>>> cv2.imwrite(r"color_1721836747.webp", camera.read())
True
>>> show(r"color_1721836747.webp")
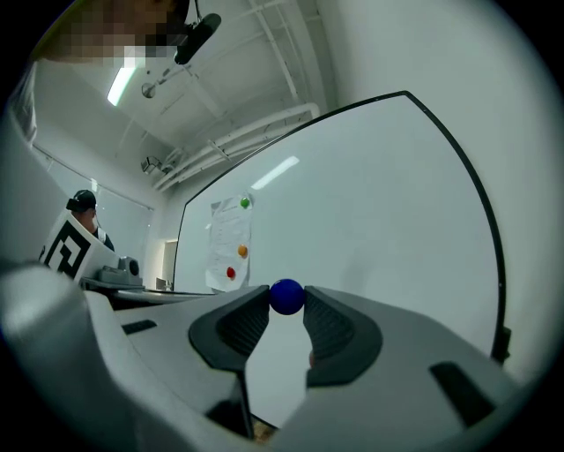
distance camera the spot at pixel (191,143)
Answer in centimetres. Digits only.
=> 219.6
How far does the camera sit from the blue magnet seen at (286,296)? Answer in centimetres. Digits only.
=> 10.8
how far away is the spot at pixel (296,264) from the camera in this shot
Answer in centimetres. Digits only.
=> 25.0
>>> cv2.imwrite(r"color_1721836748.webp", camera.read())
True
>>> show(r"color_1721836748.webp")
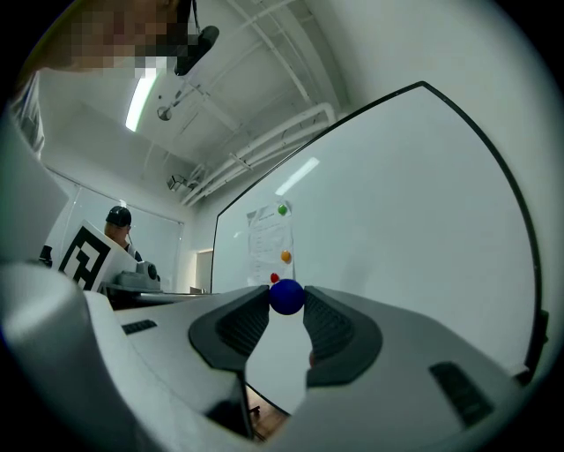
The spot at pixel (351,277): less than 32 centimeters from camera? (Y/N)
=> Y.
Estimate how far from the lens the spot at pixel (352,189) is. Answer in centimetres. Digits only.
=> 26.8
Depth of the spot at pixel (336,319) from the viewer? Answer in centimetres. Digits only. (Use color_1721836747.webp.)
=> 6.6
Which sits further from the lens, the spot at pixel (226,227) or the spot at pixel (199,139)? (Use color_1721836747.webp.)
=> spot at pixel (199,139)
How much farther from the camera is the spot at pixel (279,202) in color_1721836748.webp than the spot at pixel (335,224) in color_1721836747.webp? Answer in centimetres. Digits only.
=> 19.9
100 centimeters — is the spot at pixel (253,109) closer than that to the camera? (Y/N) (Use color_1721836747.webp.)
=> N.
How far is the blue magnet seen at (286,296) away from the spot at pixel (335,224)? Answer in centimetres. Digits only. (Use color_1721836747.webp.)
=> 16.3
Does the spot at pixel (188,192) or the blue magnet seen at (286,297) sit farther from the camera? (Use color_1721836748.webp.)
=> spot at pixel (188,192)
